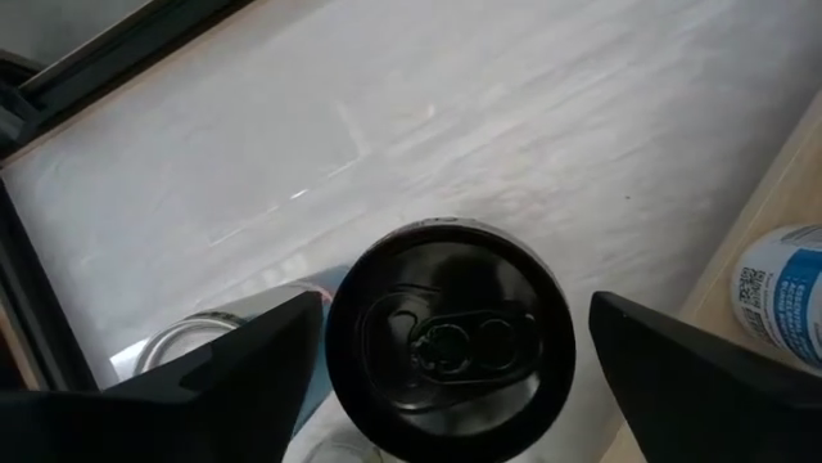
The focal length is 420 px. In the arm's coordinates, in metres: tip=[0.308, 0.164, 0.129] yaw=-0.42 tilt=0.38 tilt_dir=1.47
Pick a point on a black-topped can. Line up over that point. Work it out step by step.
Black-topped can: at (447, 341)
Spot straight below the gripper: (453, 307)
Gap right in the image ≈ 0.000 m
Gap up in the image ≈ -0.004 m
Image right, in the arm's axes = (cos(yaw), sin(yaw)) = (cos(-0.42), sin(-0.42)) = (0.913, -0.408)
Image up, in the arm's axes = (-sin(yaw), cos(yaw)) = (0.408, 0.913)
Move = gap right × image right + gap up × image up = 0.000 × (0.913, -0.408) + (-0.004) × (0.408, 0.913) = (-0.002, -0.004) m
Goal = tip + move = (0.308, 0.164) + (-0.002, -0.004) = (0.306, 0.160) m
Distance to move = √((-0.002)² + (-0.004)²) = 0.004 m
Lined up already (within 0.02 m)? 0.004 < 0.02, so yes
